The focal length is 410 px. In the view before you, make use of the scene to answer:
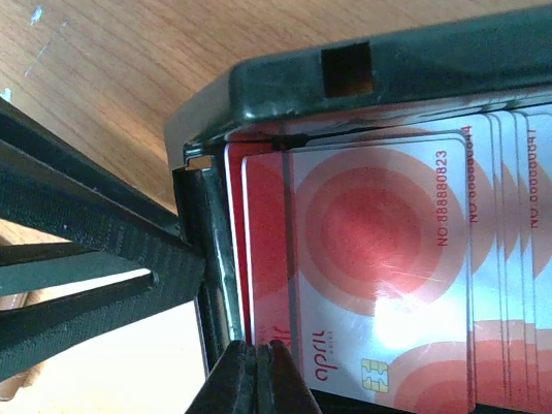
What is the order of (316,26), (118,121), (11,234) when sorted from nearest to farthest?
1. (316,26)
2. (118,121)
3. (11,234)

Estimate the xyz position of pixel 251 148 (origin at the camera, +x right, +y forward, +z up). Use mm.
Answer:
(-7, 114, 16)

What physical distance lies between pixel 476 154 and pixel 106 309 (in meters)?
0.107

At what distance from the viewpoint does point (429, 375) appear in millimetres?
127

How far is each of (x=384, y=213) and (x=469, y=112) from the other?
3.6 cm

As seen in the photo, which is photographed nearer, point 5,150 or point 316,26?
point 5,150

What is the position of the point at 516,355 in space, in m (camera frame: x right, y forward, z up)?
(0.070, 0.119, -0.043)

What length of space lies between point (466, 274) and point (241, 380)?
0.080m

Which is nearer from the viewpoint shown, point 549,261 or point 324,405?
point 549,261

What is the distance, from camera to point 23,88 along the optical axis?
0.161m

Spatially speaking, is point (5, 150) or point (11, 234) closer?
point (5, 150)

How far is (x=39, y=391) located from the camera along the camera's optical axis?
0.614 feet

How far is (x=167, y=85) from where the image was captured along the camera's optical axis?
146mm

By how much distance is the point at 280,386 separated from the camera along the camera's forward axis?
0.066m

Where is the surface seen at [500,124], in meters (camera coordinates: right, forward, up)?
(0.060, 0.111, 0.022)

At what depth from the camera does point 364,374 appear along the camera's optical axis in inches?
5.37

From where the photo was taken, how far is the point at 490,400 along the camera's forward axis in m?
0.123

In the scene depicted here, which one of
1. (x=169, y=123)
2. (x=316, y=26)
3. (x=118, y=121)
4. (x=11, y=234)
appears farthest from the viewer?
(x=11, y=234)

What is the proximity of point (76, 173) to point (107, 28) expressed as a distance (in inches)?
2.55

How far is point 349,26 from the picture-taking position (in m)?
0.129

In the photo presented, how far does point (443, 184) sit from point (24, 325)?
0.383 ft

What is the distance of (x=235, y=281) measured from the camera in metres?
0.111

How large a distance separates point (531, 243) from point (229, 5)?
4.64 inches
